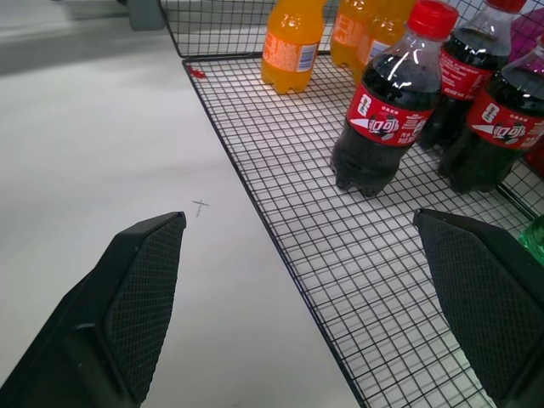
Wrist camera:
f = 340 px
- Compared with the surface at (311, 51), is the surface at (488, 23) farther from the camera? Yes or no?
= no
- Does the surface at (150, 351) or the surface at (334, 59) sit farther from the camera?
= surface at (334, 59)
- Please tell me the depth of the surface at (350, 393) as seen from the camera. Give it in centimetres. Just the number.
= 20
